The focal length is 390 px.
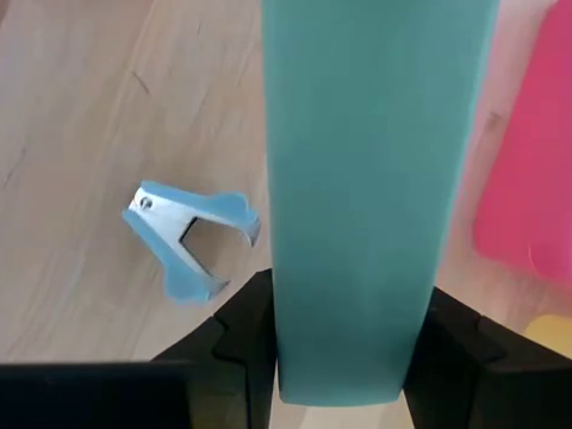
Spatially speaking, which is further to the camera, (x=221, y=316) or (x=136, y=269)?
(x=136, y=269)

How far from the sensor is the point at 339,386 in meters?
0.08

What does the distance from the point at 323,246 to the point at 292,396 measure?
43 millimetres

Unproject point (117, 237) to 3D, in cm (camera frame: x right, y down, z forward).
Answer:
(-7.4, 1.0, 17.0)

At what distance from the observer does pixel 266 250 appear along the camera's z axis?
19.1cm

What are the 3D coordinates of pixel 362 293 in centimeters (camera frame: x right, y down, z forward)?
(1.4, 1.4, 6.7)

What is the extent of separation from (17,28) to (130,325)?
13.2 centimetres

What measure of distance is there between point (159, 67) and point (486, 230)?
19.0cm

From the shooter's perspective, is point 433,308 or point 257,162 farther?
point 257,162

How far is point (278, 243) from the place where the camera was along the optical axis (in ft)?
0.21

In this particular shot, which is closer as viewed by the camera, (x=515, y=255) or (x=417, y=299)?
(x=417, y=299)

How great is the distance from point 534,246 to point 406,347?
5.57 inches

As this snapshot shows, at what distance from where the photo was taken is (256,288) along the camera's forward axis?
8.9 cm

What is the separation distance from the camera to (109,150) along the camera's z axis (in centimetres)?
16.7

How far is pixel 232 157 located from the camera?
18.3cm

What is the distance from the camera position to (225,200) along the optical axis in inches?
6.32

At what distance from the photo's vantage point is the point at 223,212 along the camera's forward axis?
161 millimetres

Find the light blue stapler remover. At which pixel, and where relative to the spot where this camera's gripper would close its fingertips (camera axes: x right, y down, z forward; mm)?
[165,217], offset (-63, -18, 53)
